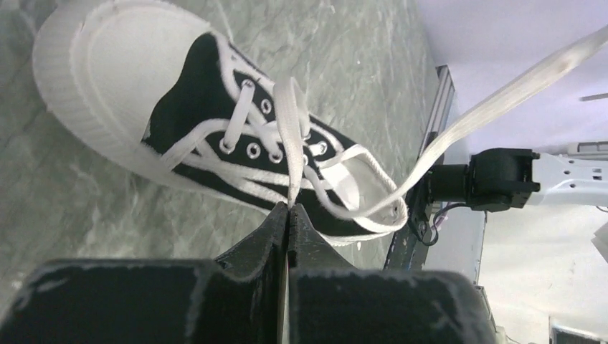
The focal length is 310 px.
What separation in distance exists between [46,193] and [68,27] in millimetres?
76

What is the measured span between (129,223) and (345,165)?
0.140 metres

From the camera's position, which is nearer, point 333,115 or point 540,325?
point 333,115

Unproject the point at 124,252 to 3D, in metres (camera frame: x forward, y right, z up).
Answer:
(0.168, -0.098, -0.043)

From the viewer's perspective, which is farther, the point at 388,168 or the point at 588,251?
the point at 588,251

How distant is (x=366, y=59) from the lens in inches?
15.17

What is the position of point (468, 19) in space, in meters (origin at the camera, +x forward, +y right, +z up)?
(0.573, 0.309, 0.289)

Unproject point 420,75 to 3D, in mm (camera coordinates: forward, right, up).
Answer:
(537, 205, 172)

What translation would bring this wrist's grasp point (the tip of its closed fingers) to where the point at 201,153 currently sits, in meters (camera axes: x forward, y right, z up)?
(0.006, -0.045, 0.028)

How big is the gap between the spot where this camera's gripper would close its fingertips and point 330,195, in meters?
0.059

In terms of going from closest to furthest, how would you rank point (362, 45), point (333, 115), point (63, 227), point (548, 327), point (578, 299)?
point (63, 227) < point (333, 115) < point (362, 45) < point (578, 299) < point (548, 327)

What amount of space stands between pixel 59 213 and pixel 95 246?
0.076ft

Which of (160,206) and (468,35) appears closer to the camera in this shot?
(160,206)

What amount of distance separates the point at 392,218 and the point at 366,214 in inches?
1.32

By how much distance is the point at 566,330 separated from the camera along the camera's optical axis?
2.002 metres

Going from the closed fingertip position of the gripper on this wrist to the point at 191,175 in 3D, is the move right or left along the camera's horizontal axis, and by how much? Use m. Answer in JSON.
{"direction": "left", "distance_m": 0.051}

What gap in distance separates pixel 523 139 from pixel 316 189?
29.56 inches

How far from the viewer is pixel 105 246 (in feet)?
0.529

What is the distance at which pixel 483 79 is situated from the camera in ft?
2.135

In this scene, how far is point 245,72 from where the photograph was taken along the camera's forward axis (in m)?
0.181

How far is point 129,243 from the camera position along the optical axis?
0.170 m

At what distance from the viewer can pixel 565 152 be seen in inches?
28.17

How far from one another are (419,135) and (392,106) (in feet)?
0.357

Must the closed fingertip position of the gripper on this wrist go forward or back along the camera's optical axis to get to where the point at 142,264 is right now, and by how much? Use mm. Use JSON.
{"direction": "back", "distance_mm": 114}

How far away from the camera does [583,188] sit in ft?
1.261

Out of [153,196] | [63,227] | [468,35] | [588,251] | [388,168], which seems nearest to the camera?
[63,227]

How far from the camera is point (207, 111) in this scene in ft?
0.528
